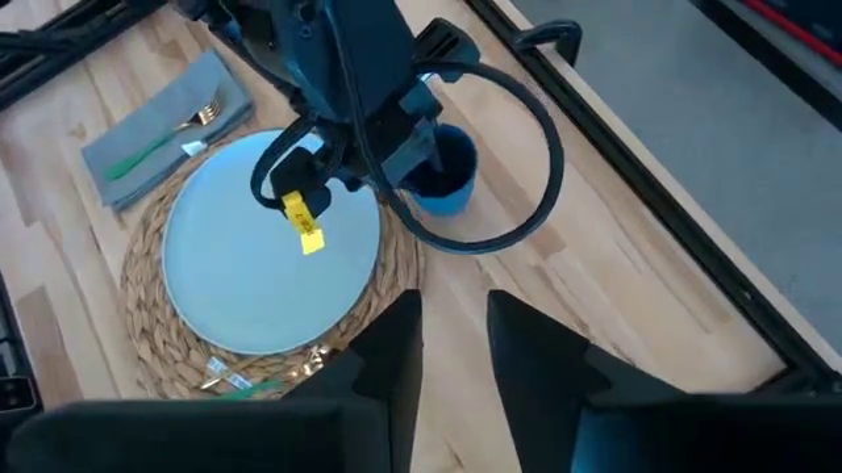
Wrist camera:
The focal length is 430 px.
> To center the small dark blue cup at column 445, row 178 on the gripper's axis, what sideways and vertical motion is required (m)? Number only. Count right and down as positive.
[0.016, 0.033]
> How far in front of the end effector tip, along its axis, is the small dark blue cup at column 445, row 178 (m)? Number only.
0.299
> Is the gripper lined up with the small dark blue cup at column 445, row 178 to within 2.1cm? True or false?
false
